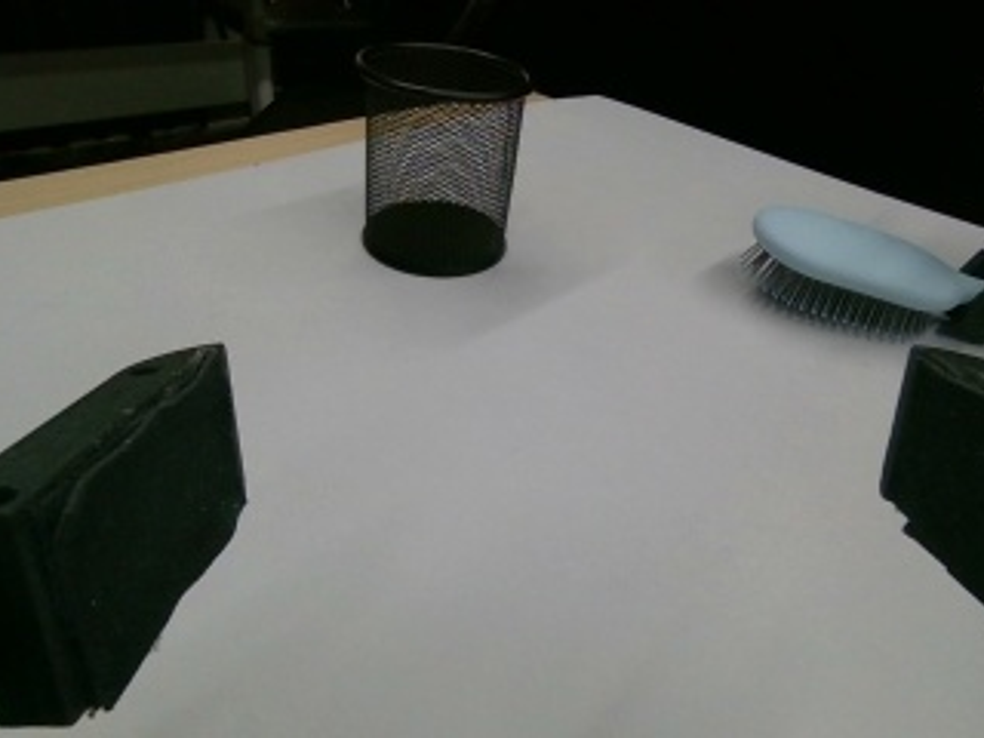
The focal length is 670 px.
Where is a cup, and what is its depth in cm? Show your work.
Pixel: (422, 244)
Opposite edges: (444, 44), (444, 275)
Apparent size = 275 - 44 = 231 px
True size ≈ 12.8 cm
Depth = focal length · true size / apparent size = 670 · 12.8 / 231 = 37.1 cm
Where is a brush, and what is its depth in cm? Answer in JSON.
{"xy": [837, 272], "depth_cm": 36.4}
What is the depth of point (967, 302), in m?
0.368
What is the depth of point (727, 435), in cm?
28.8
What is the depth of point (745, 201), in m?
0.509
